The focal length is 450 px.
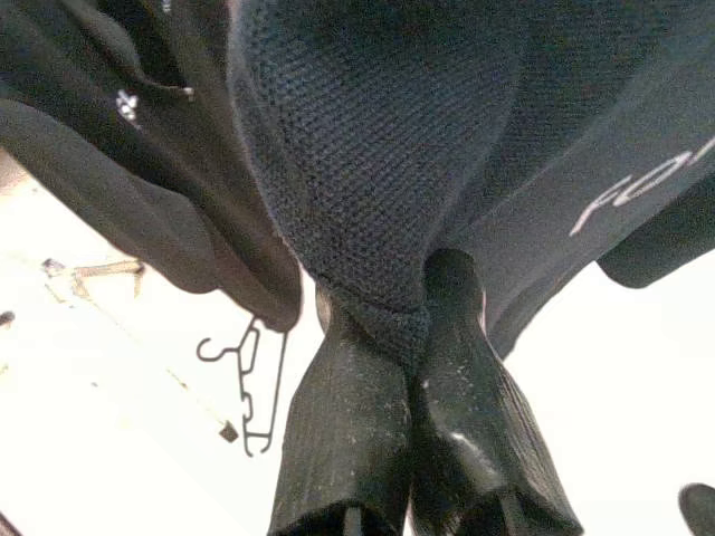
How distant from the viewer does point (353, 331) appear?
6.6 centimetres

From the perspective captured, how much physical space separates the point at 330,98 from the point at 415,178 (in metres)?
0.015

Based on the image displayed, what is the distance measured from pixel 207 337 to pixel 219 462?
9.69 inches

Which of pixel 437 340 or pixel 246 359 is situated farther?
pixel 246 359

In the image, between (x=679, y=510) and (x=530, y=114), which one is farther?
(x=679, y=510)

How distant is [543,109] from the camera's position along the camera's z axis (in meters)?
0.075

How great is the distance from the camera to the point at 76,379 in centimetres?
93.5

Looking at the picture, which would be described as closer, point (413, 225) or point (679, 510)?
point (413, 225)

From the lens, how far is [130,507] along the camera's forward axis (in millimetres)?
807

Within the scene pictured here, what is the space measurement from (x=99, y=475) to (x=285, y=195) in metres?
0.997

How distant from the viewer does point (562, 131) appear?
0.078 meters

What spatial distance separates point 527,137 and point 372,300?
0.042 metres

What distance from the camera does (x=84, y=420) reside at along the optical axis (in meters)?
0.893

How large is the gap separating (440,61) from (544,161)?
0.033 m

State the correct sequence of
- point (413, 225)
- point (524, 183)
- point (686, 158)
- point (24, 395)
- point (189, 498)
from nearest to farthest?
point (413, 225) → point (524, 183) → point (686, 158) → point (189, 498) → point (24, 395)

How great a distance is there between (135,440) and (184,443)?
0.344 ft

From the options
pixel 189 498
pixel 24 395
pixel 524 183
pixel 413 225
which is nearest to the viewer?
pixel 413 225

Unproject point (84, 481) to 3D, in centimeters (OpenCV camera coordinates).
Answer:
(-52.1, 39.6, 84.3)

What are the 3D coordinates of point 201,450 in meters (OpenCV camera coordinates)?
(-0.292, 0.329, 0.825)

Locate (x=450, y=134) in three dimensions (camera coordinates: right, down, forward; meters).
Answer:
(0.012, -0.019, 0.062)

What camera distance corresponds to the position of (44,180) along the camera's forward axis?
0.320 meters

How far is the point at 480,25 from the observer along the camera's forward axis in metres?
0.061

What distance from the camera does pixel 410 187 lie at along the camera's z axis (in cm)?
6.0
